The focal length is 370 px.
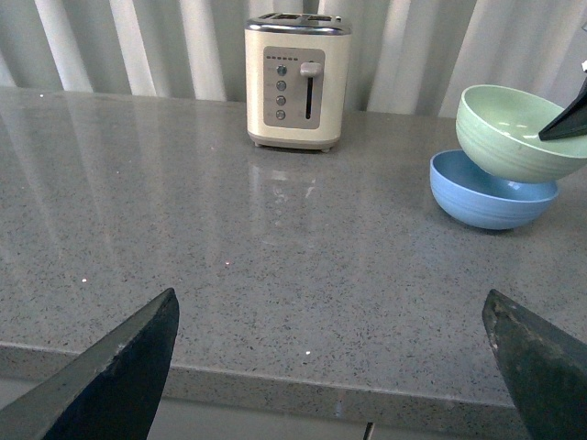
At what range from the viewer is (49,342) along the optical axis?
0.26m

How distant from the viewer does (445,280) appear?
1.092 ft

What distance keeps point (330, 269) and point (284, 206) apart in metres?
0.12

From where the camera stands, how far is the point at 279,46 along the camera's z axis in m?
0.49

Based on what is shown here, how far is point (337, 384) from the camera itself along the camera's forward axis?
24.2cm

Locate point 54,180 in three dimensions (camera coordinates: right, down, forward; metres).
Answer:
(-0.314, -0.060, 0.478)

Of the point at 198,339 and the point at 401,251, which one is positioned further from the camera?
the point at 401,251

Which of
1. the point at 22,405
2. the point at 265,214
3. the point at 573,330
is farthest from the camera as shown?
the point at 265,214

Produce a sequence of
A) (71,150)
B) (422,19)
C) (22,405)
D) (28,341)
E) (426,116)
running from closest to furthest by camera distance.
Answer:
(22,405), (28,341), (71,150), (422,19), (426,116)

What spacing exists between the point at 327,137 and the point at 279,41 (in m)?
0.15

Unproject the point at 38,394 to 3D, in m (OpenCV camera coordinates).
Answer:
(-0.044, 0.029, 0.063)

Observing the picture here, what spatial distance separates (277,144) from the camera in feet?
1.85

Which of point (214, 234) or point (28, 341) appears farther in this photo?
point (214, 234)

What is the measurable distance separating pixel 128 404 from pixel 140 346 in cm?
1.2

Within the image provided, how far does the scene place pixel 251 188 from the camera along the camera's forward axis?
0.47 m

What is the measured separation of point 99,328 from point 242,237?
155mm

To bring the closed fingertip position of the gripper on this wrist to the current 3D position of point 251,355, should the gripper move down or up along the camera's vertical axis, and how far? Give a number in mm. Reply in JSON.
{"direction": "down", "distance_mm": 70}

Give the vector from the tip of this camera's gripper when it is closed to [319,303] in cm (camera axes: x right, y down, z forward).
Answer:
(1.3, 4.3, 20.1)

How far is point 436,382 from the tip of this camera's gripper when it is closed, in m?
0.19

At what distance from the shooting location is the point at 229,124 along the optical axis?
699 millimetres

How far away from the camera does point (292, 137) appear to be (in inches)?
21.81

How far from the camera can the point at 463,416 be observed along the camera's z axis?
23.9cm

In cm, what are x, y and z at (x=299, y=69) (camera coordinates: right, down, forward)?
(0.9, -21.4, 49.9)

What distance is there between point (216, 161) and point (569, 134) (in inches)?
16.89

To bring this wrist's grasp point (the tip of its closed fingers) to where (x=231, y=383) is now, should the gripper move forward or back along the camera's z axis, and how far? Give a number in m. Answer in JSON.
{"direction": "forward", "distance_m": 0.149}

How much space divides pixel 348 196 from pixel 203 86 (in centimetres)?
52.0

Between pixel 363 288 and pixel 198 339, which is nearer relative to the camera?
pixel 198 339
